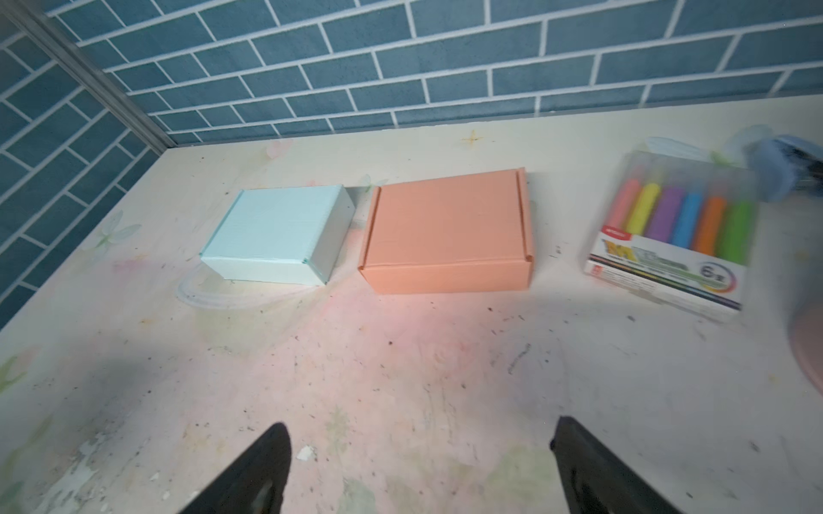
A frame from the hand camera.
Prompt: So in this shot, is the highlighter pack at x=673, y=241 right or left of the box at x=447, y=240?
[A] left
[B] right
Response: [B]

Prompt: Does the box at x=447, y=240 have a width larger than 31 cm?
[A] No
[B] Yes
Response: [A]

